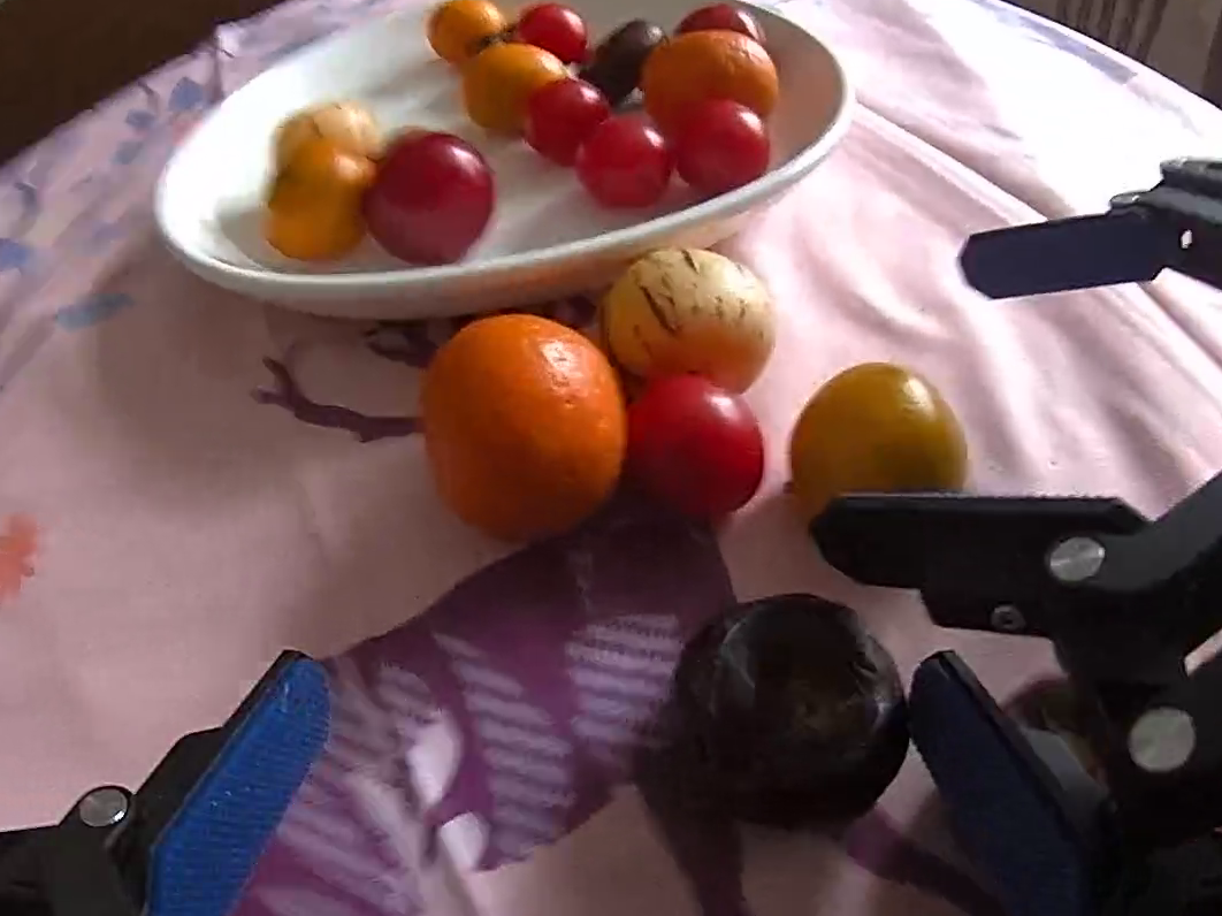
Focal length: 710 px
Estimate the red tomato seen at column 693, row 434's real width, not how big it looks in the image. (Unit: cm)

3.0 centimeters

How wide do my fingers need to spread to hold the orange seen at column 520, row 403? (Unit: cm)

3.9 centimeters

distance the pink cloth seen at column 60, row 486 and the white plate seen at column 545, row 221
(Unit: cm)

17.6 centimeters

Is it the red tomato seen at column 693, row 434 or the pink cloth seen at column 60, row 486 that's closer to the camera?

the red tomato

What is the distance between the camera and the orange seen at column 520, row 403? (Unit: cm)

12.9 centimeters

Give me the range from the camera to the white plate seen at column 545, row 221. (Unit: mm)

210 millimeters

